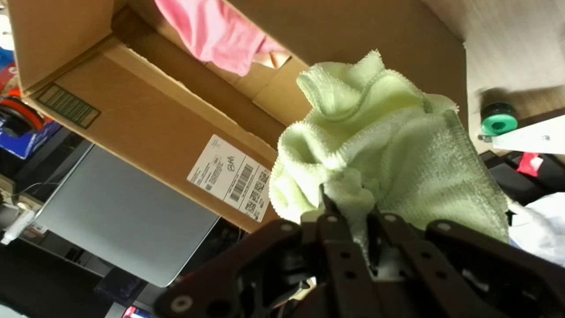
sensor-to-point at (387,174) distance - 17.2cm
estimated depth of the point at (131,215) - 95.9cm
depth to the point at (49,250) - 220.4cm
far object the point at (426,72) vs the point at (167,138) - the point at (167,138)
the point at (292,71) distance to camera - 59.1cm
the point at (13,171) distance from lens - 190.7cm
